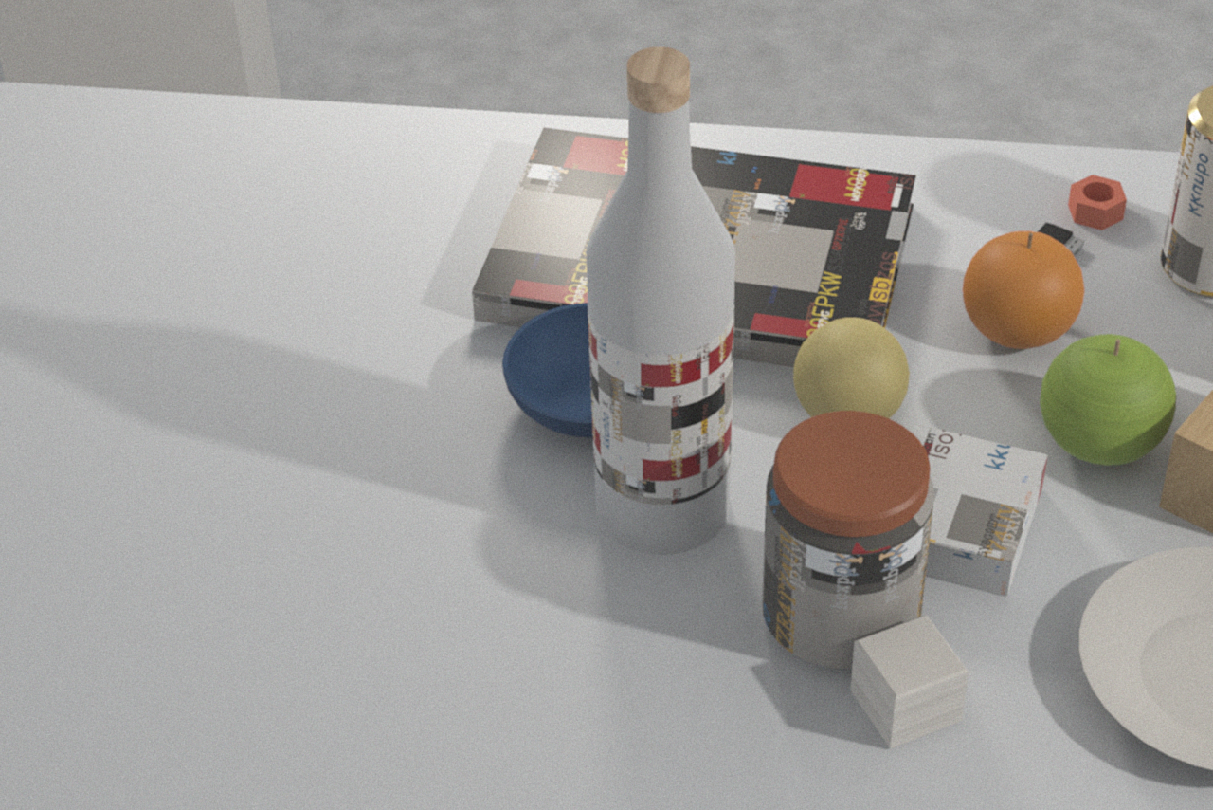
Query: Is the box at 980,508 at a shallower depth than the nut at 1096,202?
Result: Yes
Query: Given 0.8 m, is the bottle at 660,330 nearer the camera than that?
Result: No
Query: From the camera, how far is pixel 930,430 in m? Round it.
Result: 1.3 m
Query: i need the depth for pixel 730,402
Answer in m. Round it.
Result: 1.2 m
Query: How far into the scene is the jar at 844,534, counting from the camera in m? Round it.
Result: 1.1 m
